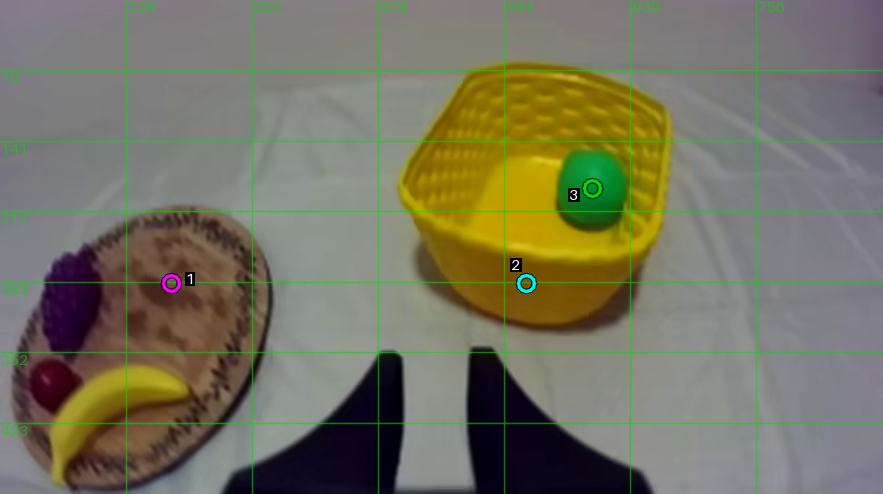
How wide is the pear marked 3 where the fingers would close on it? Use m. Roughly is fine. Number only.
0.06
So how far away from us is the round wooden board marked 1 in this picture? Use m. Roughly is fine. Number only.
0.43
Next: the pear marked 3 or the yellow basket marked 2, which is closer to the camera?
yellow basket
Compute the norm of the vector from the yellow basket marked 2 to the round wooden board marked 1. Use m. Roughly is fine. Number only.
0.33
